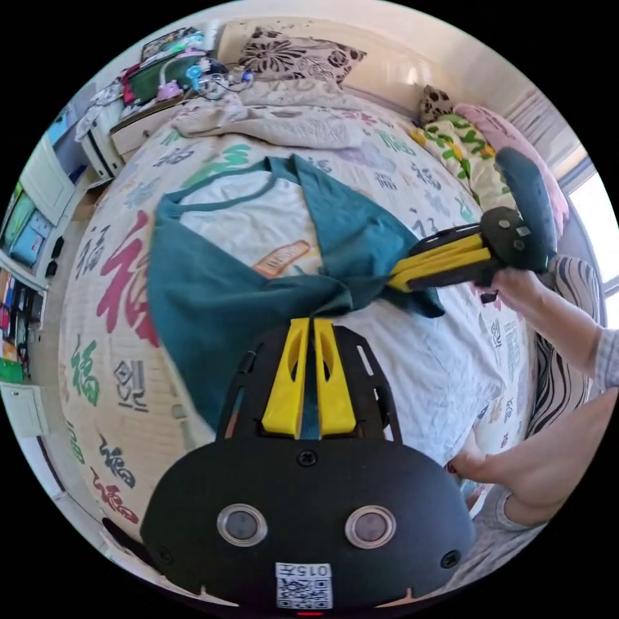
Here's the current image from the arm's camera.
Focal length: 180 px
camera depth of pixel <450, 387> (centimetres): 21.9
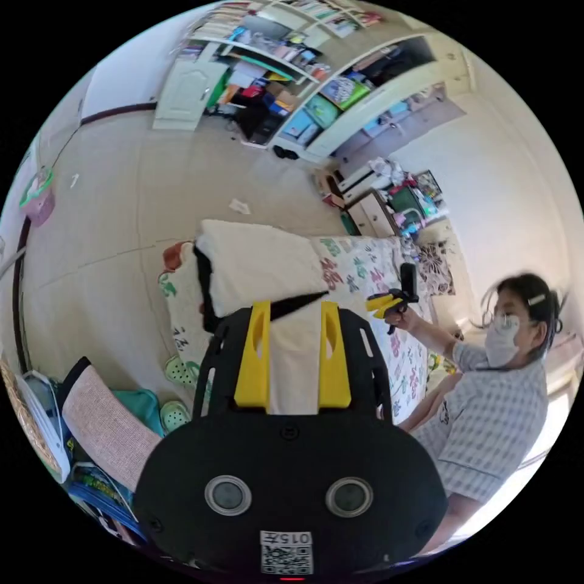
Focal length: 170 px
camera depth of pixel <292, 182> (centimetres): 127.6
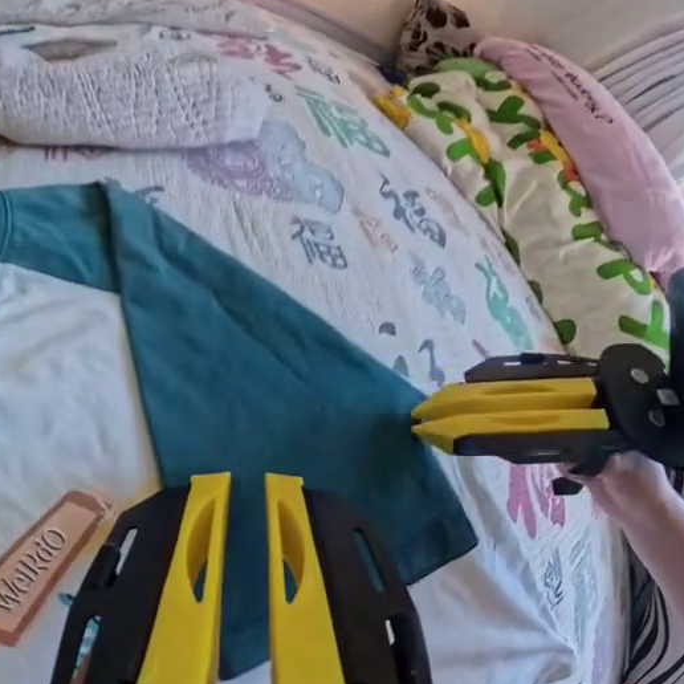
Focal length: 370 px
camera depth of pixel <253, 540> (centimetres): 15.1
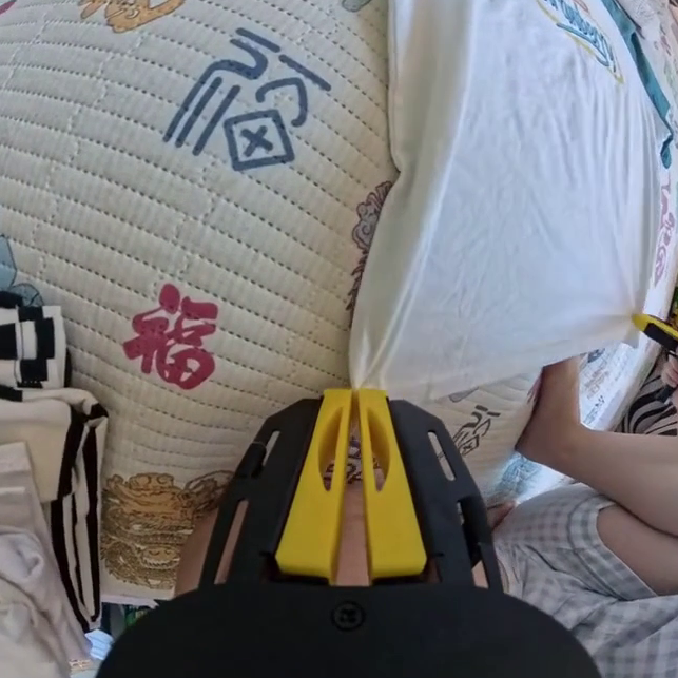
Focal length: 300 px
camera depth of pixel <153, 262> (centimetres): 10.9
